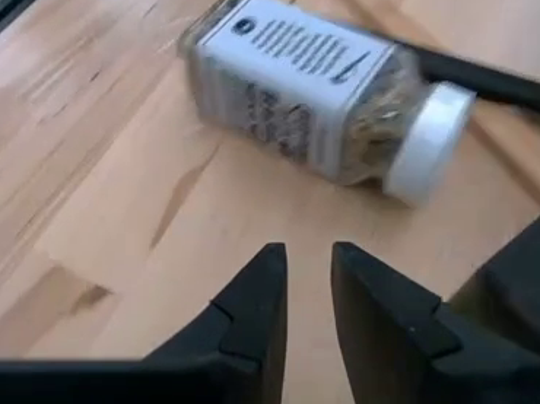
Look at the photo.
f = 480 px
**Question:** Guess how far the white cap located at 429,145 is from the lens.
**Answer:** The estimated depth of the white cap located at 429,145 from the camera is 15.5 cm.

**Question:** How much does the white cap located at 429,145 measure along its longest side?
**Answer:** From one end to the other, the white cap located at 429,145 is roughly 4.3 cm.

